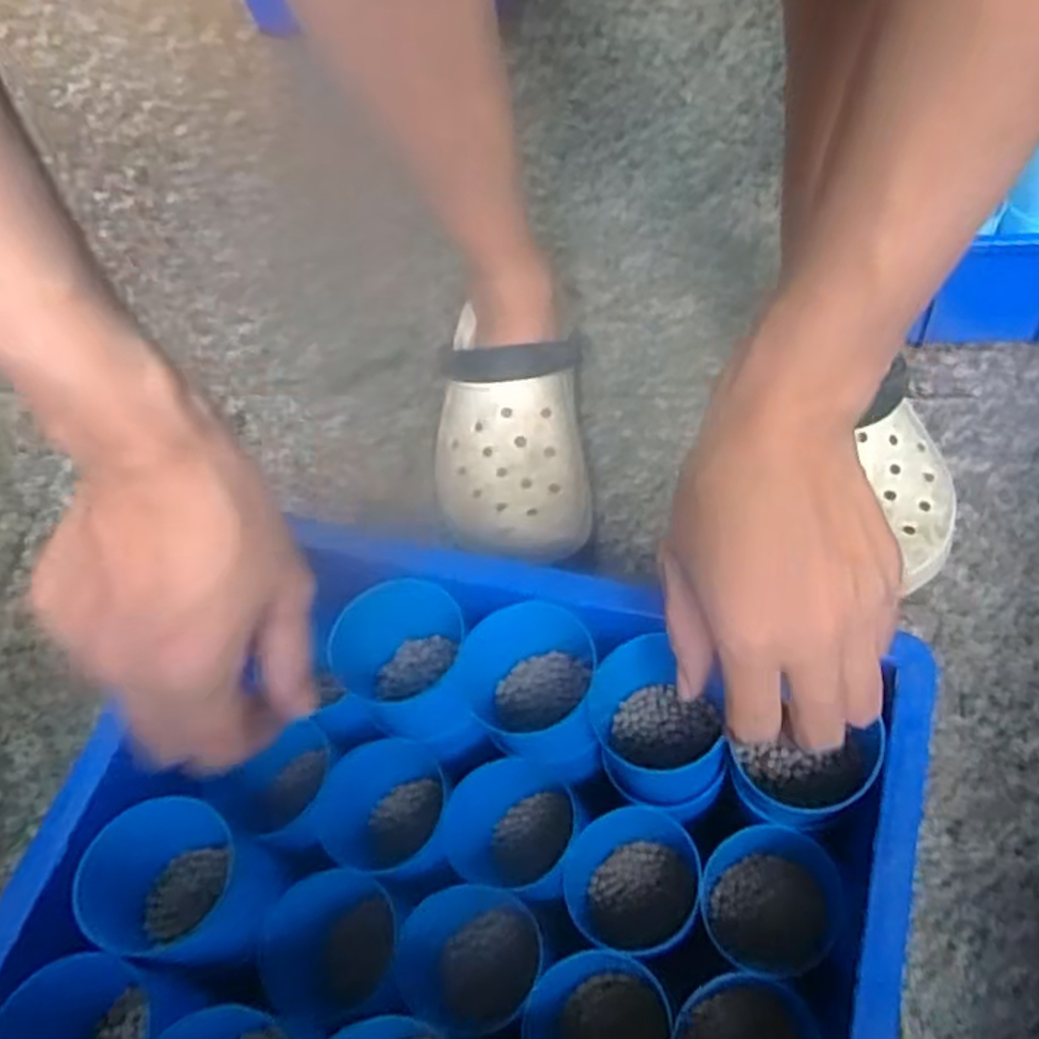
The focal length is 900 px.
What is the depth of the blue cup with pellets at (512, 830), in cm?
44.7
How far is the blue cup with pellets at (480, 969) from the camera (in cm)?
42.2
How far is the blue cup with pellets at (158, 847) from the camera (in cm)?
39.5
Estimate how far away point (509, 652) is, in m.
0.41
